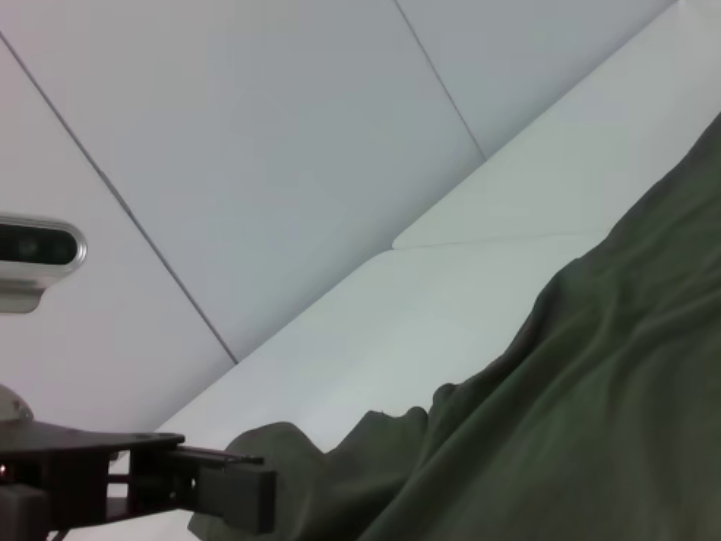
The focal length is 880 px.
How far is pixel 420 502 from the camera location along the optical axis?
1.518 ft

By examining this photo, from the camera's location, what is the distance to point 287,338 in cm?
89.0

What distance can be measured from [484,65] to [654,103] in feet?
0.83

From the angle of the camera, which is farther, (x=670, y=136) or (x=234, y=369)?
(x=234, y=369)

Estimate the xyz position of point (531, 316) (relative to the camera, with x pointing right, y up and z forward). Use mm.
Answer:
(111, -30, 574)

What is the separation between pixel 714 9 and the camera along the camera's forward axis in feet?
3.43

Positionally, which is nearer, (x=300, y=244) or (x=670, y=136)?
(x=670, y=136)

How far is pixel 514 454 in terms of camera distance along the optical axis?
45.6 centimetres

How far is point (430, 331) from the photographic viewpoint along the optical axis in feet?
2.26

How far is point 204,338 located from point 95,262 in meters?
0.13

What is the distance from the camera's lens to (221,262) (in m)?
0.92

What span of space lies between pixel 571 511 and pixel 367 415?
0.724ft

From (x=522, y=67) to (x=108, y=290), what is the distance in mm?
562

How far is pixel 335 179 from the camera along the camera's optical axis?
97.5 cm

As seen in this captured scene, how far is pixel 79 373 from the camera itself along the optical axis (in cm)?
85.8

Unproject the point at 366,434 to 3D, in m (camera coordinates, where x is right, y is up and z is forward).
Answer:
(0.004, -0.105, 0.571)

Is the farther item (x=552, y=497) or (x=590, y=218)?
(x=590, y=218)

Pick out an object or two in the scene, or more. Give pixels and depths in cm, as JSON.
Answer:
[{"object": "shirt", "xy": [657, 372], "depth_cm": 45.2}]
